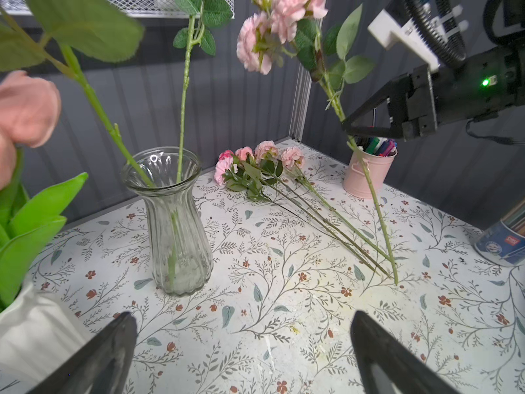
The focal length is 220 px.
lateral offset of the green light at 486,81 from the gripper fingers? A rough figure will do. Right 22 cm
How far ahead of your fingertips is the green light at 486,81, counting only the way the gripper faces? A rough figure will do. Approx. 16 cm
Give the vertical distance between the gripper's pointing direction and the green light at 486,81 in the hand-mounted camera view. A rough figure will do. Up 9 cm
